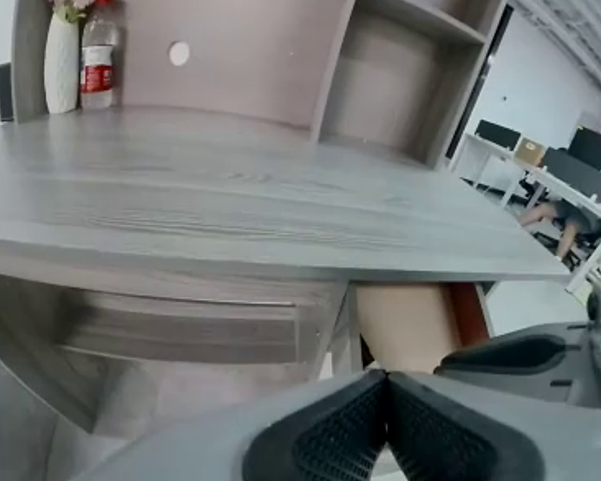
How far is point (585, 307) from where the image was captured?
1.092 m

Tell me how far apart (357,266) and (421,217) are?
5.12 inches

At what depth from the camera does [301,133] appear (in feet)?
1.503

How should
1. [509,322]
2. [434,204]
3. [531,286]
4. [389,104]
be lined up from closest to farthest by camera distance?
[434,204]
[389,104]
[509,322]
[531,286]

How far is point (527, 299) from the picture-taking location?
3.793 feet

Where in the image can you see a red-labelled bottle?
(100,68)

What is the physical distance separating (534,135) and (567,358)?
4.689 m

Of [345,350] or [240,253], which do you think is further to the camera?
[345,350]

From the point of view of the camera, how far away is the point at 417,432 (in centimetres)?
6.9

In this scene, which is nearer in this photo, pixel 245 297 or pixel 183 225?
pixel 183 225

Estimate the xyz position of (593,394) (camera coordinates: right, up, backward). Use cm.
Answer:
(12.0, -7.0, -4.6)

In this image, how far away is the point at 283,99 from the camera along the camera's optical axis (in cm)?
49.8

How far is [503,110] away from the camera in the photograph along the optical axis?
256.6 centimetres

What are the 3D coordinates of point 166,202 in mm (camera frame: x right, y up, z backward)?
(-109, 30, -203)

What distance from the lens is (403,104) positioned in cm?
48.6

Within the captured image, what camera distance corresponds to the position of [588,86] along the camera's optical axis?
1.955 m

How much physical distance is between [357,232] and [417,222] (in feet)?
0.268

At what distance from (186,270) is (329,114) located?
471 millimetres
